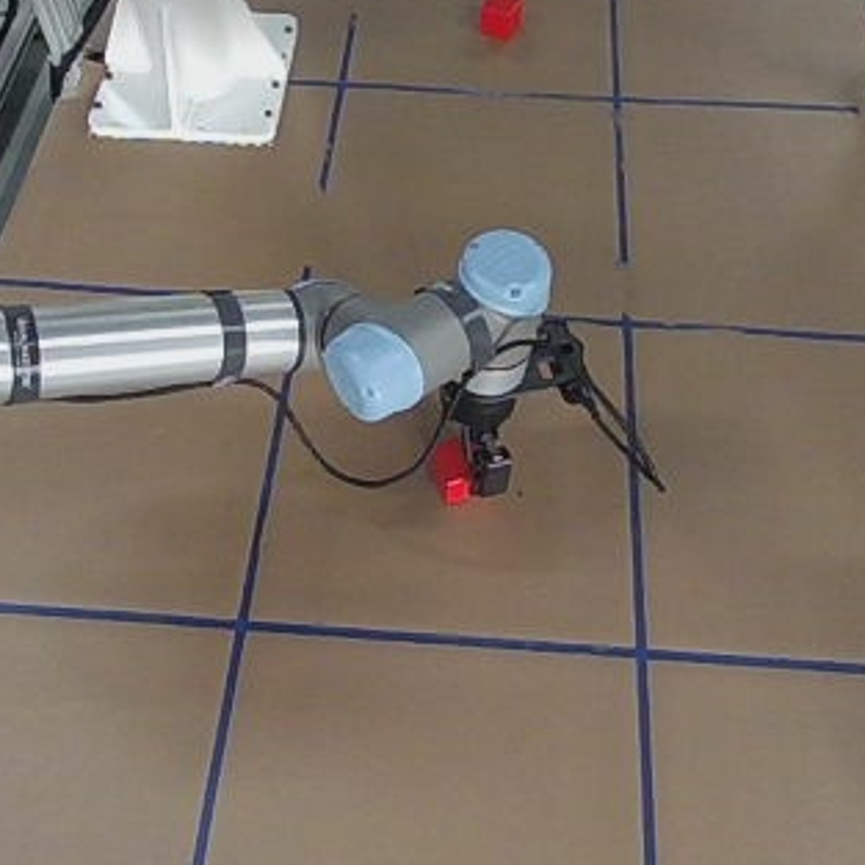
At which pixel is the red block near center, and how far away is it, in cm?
(501, 12), 151.8 cm
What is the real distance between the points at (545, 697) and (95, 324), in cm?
54.7
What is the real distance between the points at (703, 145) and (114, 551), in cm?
92.8
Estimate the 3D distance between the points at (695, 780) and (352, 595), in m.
0.368
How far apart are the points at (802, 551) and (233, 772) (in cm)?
61.3
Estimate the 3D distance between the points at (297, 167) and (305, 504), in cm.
50.5
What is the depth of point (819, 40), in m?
1.544
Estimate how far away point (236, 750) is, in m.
0.955
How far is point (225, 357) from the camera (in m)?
0.845
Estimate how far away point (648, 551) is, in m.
1.067
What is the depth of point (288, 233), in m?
1.318
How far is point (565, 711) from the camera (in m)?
0.975
